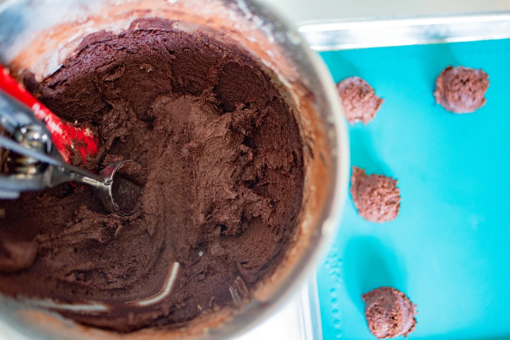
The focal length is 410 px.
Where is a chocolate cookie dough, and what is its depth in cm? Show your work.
Pixel: (375, 196)
Opposite edges: (352, 167), (395, 218)
Apparent size = √((395 - 352)² + (218 - 167)²) = 67 px
Real size ≈ 4.7 cm
Depth = focal length · real size / apparent size = 410 · 4.7 / 67 = 28.8 cm
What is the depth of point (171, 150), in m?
0.266
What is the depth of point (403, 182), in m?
0.301
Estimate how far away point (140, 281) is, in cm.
24.6
